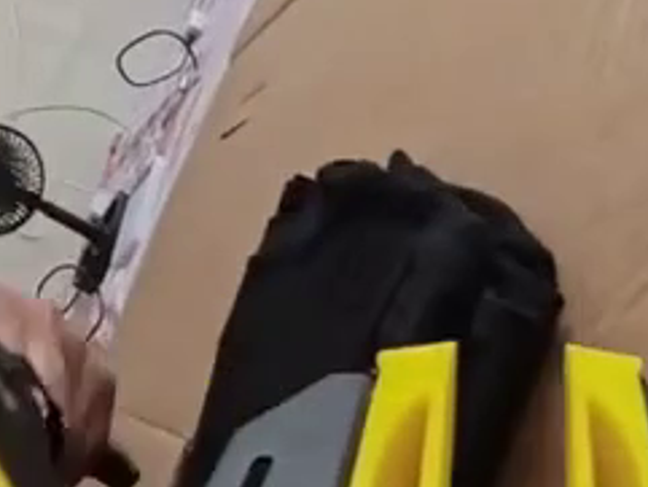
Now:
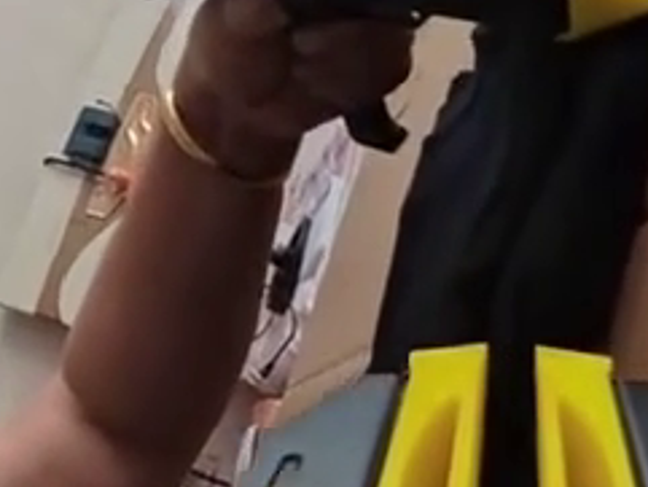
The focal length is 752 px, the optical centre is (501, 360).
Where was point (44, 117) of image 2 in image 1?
out of view
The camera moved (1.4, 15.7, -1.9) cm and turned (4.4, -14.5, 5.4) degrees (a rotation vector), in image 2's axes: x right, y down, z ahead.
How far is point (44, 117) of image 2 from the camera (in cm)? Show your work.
Match in image 1: out of view, so can't triangulate
Depth ≈ 204.0 cm
